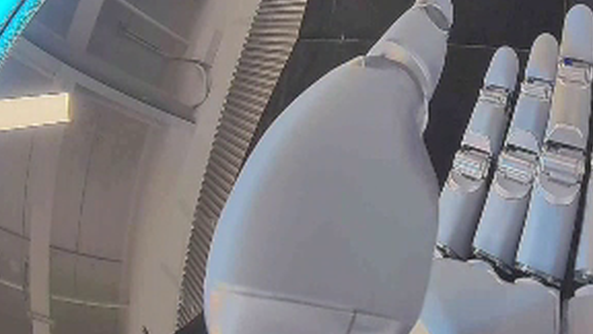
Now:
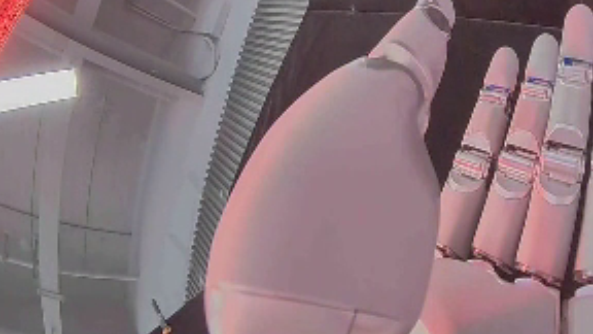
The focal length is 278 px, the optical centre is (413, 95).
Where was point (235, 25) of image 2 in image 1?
[227, 53]
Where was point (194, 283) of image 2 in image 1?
[185, 311]
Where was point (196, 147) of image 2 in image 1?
[188, 174]
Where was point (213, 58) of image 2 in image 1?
[204, 86]
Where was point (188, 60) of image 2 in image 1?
[179, 88]
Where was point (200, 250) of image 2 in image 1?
[192, 278]
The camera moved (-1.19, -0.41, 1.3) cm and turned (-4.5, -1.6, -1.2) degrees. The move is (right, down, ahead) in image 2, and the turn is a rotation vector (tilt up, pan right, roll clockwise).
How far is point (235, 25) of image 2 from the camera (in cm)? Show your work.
Match in image 1: (227, 53)
Lens distortion: too large to triangulate
Depth ~ 137.0 cm
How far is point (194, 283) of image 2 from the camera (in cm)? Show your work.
Match in image 1: (185, 311)
Lens distortion: too large to triangulate
Depth ~ 108.9 cm
